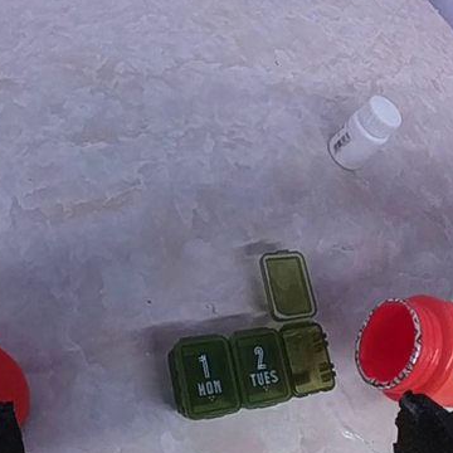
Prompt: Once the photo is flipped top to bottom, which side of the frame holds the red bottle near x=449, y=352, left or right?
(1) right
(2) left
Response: 1

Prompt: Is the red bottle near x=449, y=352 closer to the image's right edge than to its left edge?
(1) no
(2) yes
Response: 2

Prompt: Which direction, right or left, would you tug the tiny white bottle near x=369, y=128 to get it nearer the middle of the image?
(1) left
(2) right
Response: 1

